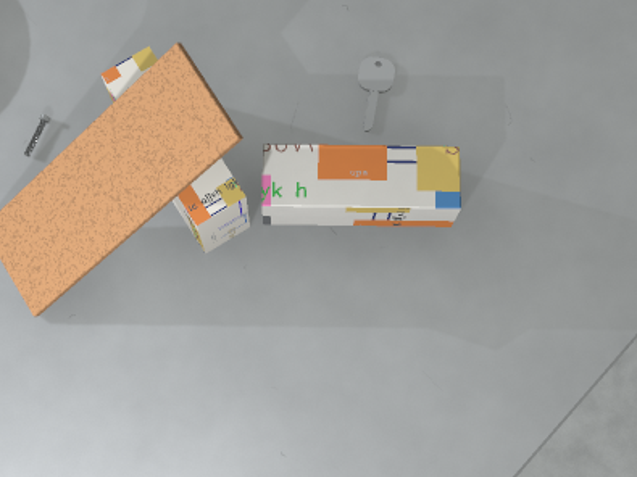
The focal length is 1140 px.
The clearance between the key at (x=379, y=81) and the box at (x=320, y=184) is 23 mm.
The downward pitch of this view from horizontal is 76 degrees.
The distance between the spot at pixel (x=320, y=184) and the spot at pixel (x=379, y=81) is 97 mm.
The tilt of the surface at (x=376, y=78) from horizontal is 0 degrees.
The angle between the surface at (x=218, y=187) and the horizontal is 0 degrees.
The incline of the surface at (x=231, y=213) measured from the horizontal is 89 degrees.
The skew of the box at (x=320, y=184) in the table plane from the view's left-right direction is 0 degrees.
